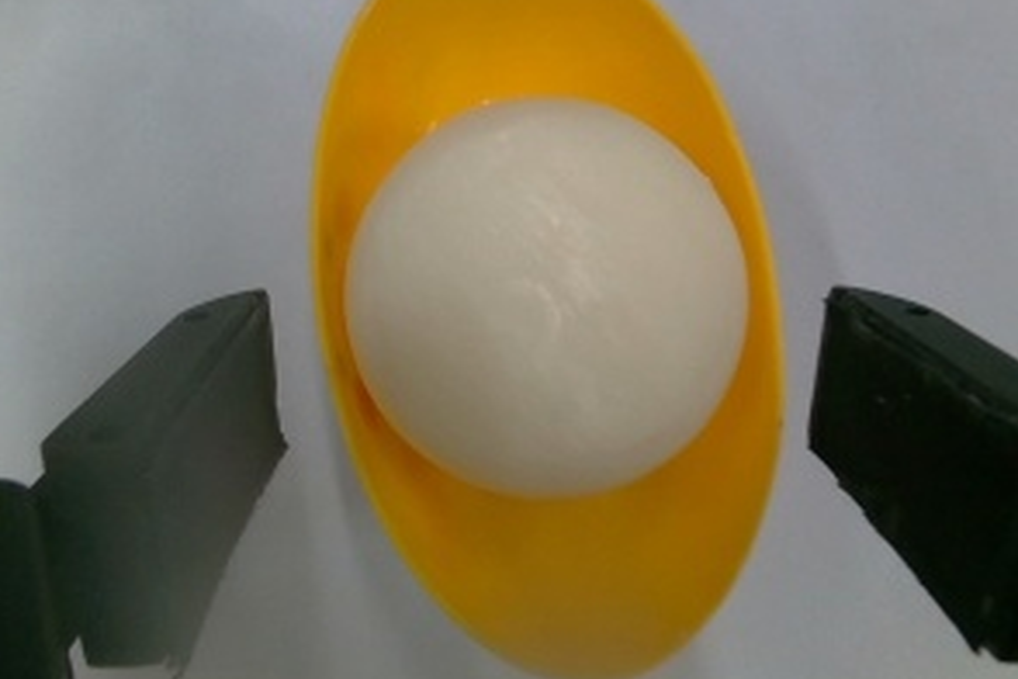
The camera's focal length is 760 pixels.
(1) Is the white ball at (545, 292) more than 30 millimetres in width? Answer yes or no.
Solution: yes
